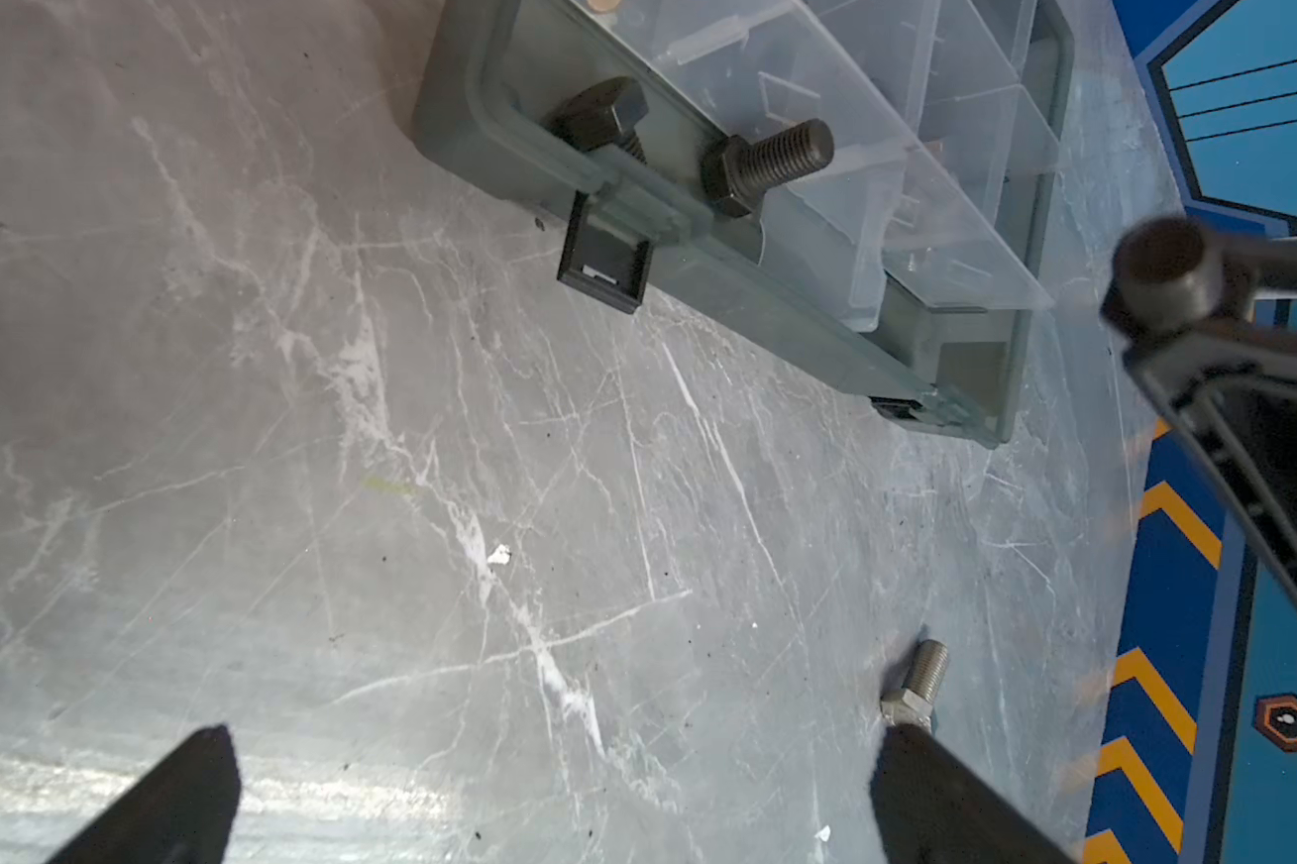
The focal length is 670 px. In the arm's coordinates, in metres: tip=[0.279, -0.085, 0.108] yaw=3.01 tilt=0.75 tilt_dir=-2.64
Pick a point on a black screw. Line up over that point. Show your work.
Black screw: pixel (744, 167)
Spot straight below the gripper: (322, 580)
Offset right in the picture ≈ 0.143 m
Offset up in the picture ≈ 0.116 m
Picture right, in the arm's axes = (cos(yaw), sin(yaw)) = (cos(3.01), sin(3.01)) = (-0.991, 0.131)
Picture up, in the arm's axes = (-sin(yaw), cos(yaw)) = (-0.131, -0.991)
Move = offset right × picture right + offset up × picture up = 0.143 × (-0.991, 0.131) + 0.116 × (-0.131, -0.991) = (-0.157, -0.096) m
Target = tip + move = (0.279, -0.085) + (-0.157, -0.096) = (0.122, -0.181) m
Length of the move = √((-0.157)² + (-0.096)²) = 0.184 m
Already lined up (within 0.02 m)? 0.184 ≥ 0.02, so no
